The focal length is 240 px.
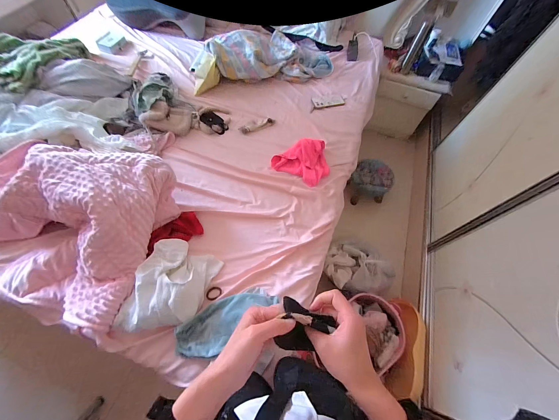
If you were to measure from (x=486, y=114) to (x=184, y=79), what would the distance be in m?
1.540

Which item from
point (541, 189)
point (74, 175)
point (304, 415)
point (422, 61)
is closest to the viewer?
point (304, 415)

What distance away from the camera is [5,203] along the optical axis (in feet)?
2.105

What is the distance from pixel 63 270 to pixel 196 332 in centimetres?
42.8

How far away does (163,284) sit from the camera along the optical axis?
613 mm

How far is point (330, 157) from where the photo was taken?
3.421ft

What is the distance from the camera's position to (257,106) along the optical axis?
1218 mm

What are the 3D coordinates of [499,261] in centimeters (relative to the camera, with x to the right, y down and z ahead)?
(79.2, 18.5, 84.9)

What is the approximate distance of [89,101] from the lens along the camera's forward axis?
1.020m

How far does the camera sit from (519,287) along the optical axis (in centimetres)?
73.9

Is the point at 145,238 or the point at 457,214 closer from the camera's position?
the point at 145,238

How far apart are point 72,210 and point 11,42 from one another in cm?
115.8

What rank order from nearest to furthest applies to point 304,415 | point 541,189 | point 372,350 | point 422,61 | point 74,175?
1. point 304,415
2. point 74,175
3. point 541,189
4. point 372,350
5. point 422,61

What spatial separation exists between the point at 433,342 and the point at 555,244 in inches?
23.00

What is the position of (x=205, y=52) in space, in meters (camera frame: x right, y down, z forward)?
(-0.361, -0.769, 1.154)

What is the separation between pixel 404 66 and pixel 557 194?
1251 millimetres

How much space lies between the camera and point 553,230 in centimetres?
70.5

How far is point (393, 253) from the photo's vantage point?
1557mm

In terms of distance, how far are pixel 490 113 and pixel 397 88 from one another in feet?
2.407

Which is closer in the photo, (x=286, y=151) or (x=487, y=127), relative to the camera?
(x=286, y=151)

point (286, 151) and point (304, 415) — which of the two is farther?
point (286, 151)

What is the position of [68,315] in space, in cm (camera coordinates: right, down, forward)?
(-52.9, 26.5, 59.0)

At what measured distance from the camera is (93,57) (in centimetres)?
129.6
